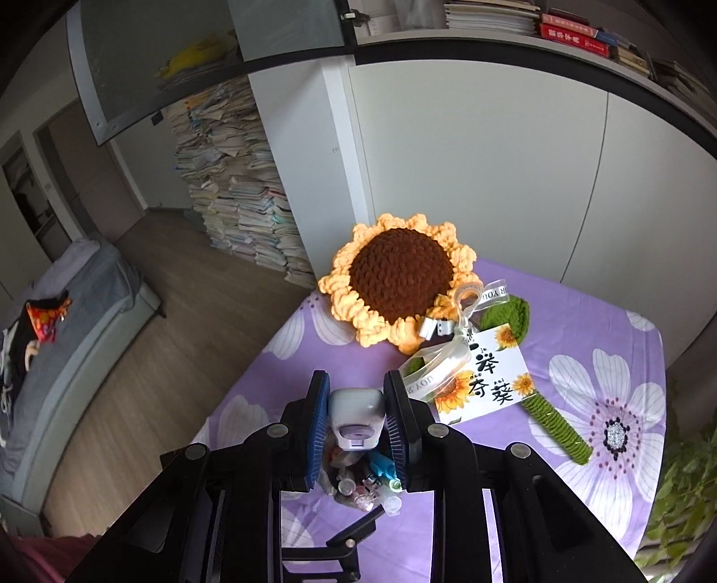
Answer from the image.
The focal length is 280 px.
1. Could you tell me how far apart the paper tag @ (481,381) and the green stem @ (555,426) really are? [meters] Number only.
0.103
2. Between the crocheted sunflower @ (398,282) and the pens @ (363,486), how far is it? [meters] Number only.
0.230
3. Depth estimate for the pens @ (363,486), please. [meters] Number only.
0.134
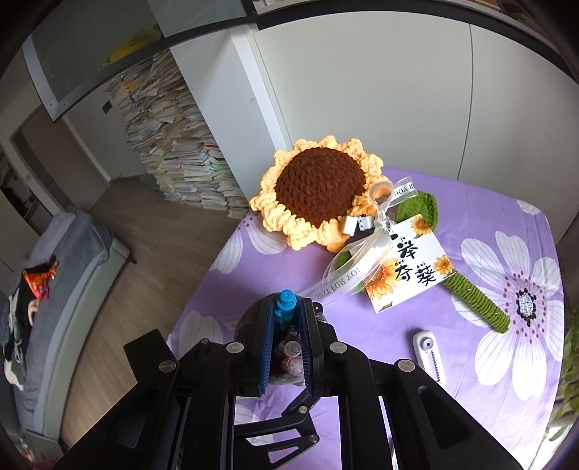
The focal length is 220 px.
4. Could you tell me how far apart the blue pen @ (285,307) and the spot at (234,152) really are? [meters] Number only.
0.726
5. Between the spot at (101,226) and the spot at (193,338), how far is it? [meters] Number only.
1.292
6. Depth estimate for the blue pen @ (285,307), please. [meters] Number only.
0.119
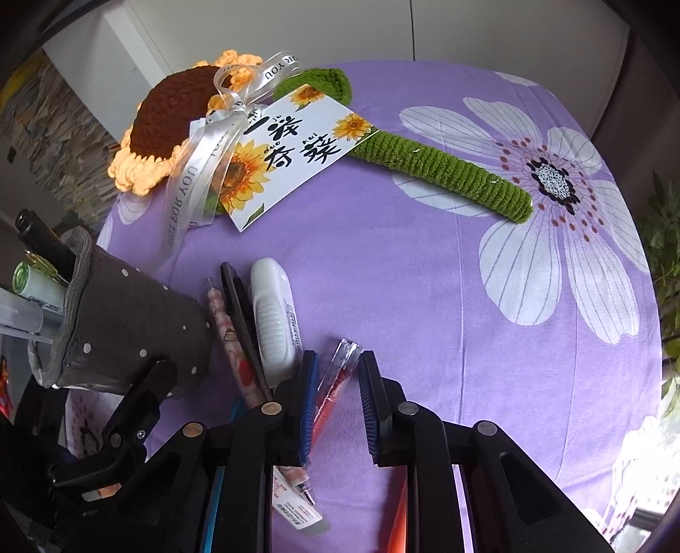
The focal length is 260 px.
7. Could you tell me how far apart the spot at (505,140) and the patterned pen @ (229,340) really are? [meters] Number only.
0.258
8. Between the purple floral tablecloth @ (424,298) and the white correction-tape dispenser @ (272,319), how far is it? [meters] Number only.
0.080
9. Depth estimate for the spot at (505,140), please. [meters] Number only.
0.163
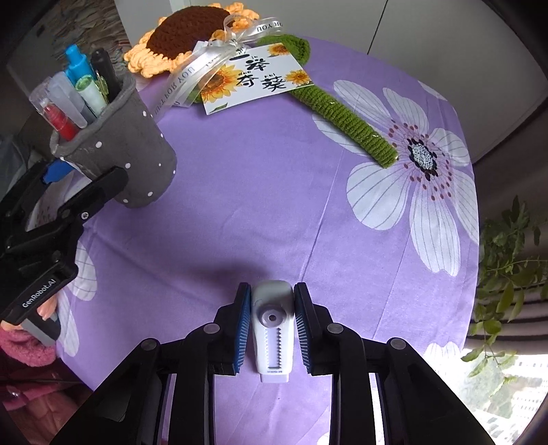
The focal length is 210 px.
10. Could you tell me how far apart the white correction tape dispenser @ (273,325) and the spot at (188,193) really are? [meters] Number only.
0.125
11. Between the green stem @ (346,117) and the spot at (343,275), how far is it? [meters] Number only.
0.144
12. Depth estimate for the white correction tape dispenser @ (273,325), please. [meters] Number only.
0.110
